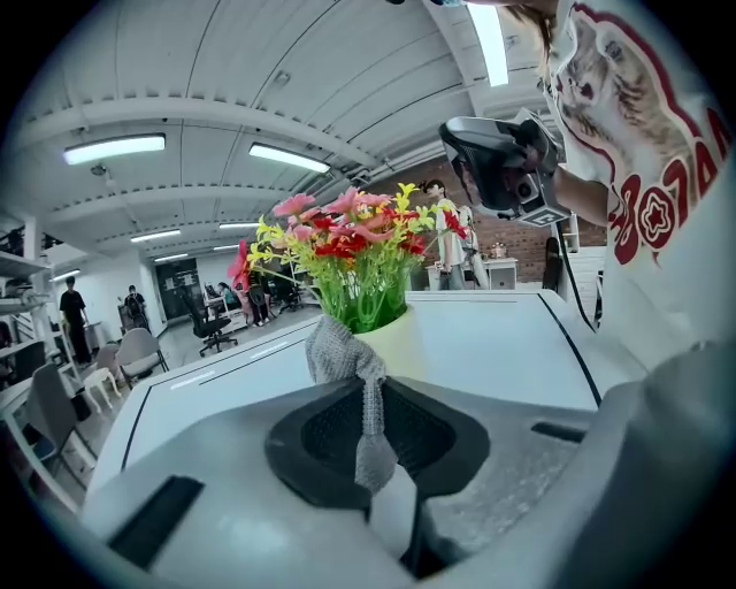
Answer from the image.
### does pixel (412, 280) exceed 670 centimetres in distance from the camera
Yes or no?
No.

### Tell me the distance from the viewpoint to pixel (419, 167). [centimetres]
It's roughly 264.9 centimetres from the lens.

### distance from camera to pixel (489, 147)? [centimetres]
Pixel (489, 147) sits about 14.2 centimetres away.

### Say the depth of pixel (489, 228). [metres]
Its depth is about 2.283 metres.

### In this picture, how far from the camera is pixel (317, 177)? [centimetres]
Approximately 306.8 centimetres.

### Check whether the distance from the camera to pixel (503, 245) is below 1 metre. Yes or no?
No.

